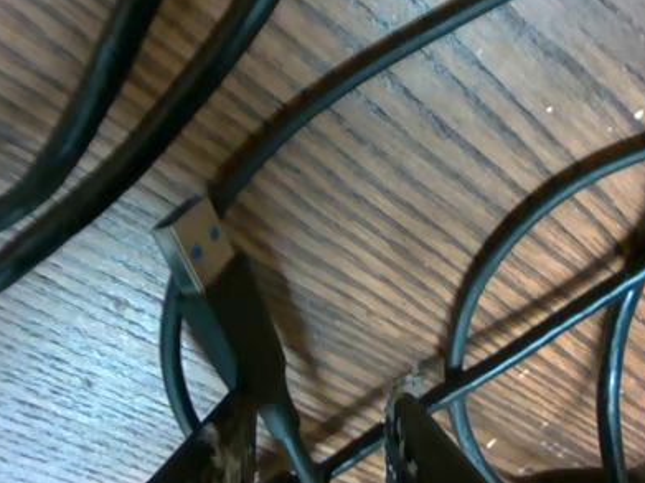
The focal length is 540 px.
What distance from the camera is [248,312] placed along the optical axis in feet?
0.331

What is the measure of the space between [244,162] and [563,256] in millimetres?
72

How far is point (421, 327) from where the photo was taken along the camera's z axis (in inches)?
4.75

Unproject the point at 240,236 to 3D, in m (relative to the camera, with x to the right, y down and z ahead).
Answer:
(-0.016, -0.001, 0.105)

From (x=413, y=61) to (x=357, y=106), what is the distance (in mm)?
13

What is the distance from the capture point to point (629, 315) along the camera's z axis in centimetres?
12.3

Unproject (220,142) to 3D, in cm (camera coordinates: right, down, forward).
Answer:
(-1.8, -1.8, 9.6)

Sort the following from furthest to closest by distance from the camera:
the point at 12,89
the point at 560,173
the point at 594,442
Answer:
1. the point at 594,442
2. the point at 560,173
3. the point at 12,89

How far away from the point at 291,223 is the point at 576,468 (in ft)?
0.366

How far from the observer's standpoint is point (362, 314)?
0.383 feet

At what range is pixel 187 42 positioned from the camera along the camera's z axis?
0.088m

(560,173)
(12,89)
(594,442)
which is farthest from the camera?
(594,442)

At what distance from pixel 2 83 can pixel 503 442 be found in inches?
5.44

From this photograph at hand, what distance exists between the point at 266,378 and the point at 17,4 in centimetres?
7.6

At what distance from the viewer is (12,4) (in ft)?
0.270

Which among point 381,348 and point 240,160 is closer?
point 240,160

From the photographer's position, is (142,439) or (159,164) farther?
(142,439)

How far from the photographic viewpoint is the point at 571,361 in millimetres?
131

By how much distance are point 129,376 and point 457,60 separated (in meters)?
0.092

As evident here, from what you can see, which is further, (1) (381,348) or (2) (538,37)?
(1) (381,348)

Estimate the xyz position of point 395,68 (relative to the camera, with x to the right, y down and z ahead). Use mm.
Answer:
(13, -31, 95)

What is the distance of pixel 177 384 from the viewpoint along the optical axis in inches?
4.47

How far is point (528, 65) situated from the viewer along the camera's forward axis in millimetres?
98
